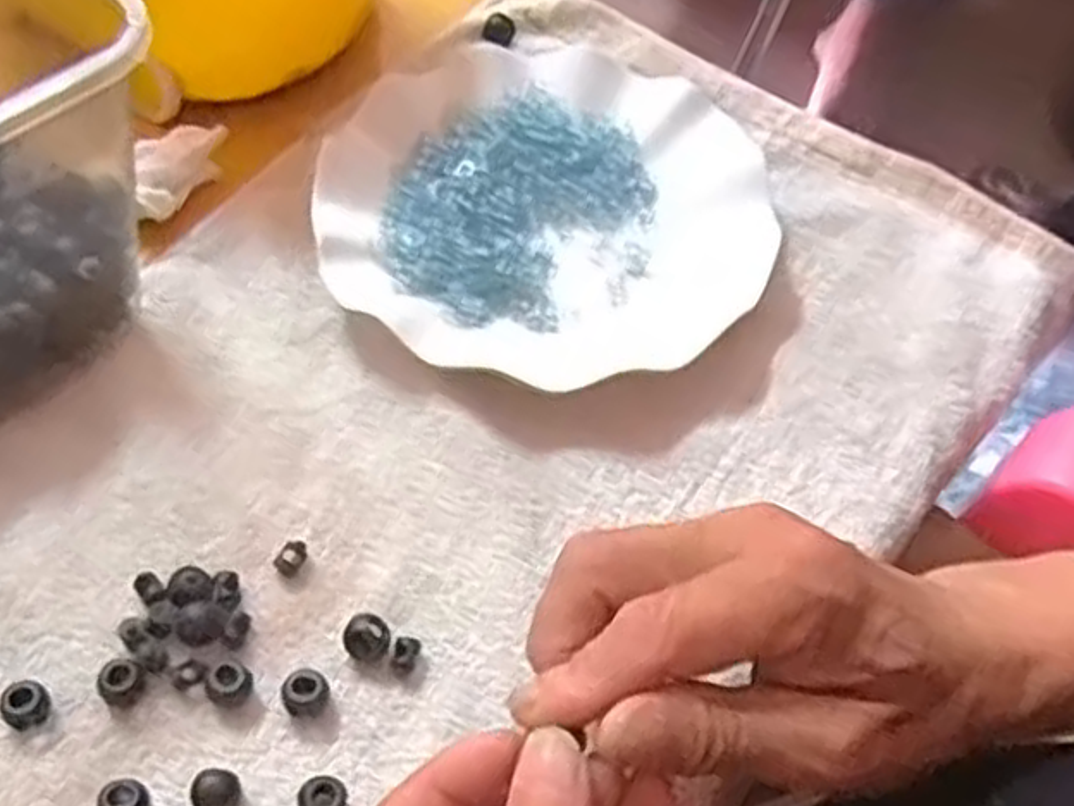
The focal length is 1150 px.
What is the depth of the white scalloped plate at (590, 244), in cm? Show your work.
Endpoints: (311, 217), (779, 217)
Real size ≈ 19.5 cm
Size in pixels = 779 - 311 = 468 px
Depth = focal length × real size / size in pixels = 1150 × 19.5 / 468 = 47.9 cm
